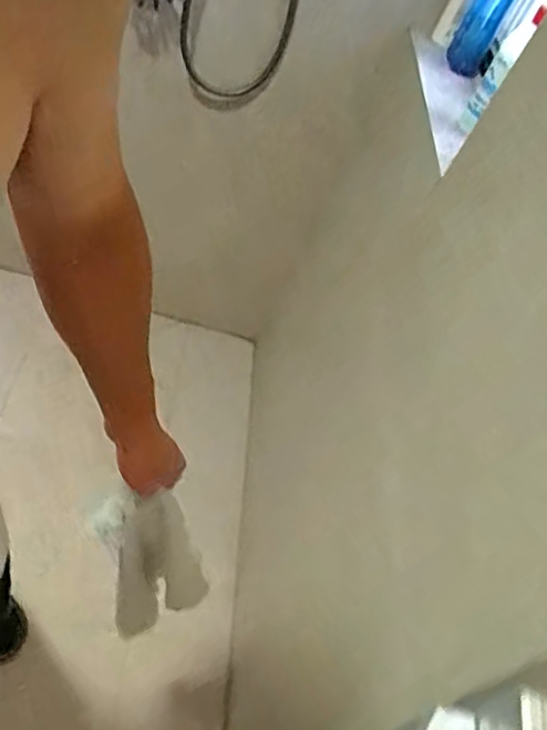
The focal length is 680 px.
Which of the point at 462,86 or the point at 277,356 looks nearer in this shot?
the point at 462,86

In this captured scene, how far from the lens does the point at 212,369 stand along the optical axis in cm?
194.7

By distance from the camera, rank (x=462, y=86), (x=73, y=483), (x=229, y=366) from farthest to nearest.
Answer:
(x=229, y=366)
(x=73, y=483)
(x=462, y=86)

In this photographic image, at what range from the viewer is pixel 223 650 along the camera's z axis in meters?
1.38

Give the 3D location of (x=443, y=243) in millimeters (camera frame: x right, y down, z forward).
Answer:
(253, -181, 1033)

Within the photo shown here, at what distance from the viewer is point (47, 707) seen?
49.79 inches

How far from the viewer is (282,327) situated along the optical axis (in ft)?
5.68

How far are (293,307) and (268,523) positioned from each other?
20.78 inches

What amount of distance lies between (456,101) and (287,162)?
1.149ft

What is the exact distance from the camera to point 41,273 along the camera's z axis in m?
0.52

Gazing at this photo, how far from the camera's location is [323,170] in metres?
1.37

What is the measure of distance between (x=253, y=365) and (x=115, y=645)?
0.81 meters

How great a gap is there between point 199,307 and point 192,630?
944 mm

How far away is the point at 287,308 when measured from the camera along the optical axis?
5.656ft

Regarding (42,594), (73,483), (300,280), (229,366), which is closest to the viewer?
(42,594)

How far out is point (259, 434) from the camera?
1.72 meters

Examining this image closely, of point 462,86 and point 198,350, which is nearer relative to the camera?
point 462,86

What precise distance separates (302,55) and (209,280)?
767mm

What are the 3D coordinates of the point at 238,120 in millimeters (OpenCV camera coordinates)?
(-75, -519, 1478)

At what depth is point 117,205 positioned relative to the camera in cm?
48.0

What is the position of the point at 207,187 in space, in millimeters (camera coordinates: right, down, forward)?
(-149, -399, 1562)

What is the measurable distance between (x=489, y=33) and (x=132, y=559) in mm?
1063

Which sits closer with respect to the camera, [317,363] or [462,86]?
[462,86]
